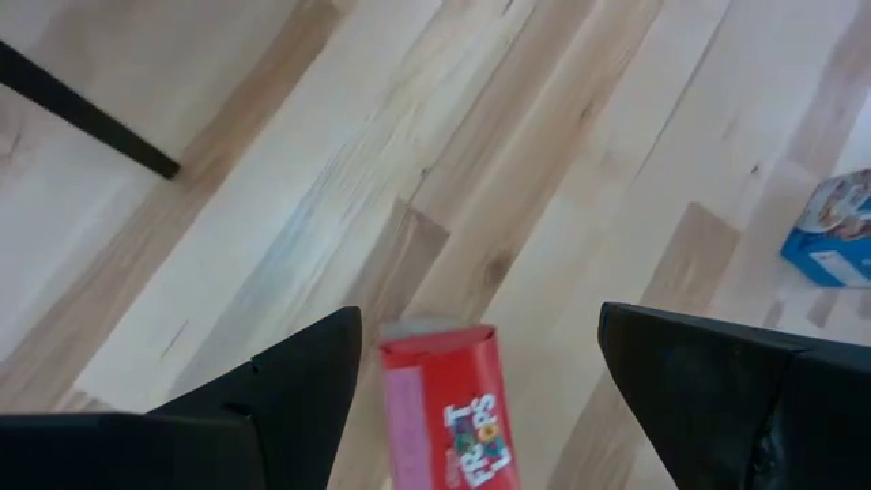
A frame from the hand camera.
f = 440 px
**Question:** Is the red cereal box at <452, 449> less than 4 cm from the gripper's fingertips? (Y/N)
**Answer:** N

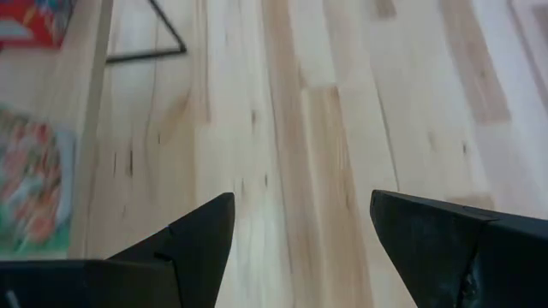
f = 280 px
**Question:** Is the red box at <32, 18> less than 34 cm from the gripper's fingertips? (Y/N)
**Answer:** Y

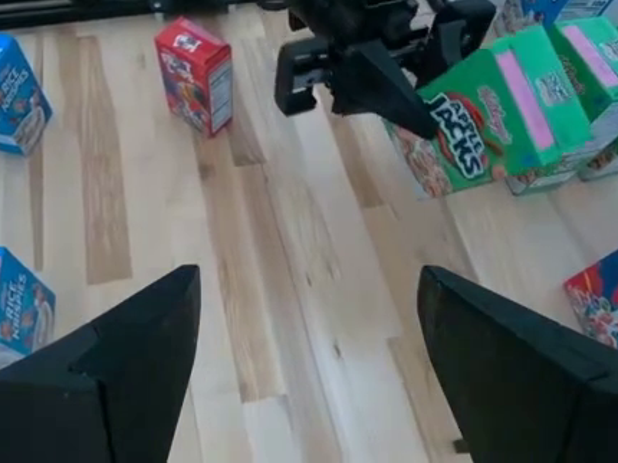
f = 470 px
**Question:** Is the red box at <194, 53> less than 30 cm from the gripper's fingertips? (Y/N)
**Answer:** N

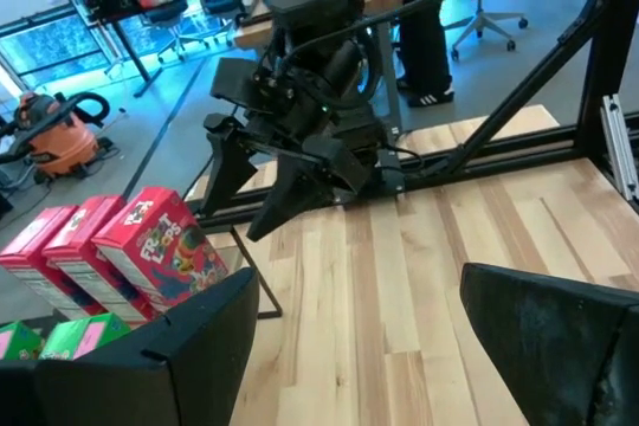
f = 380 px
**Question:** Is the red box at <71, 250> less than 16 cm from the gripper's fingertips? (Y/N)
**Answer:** N

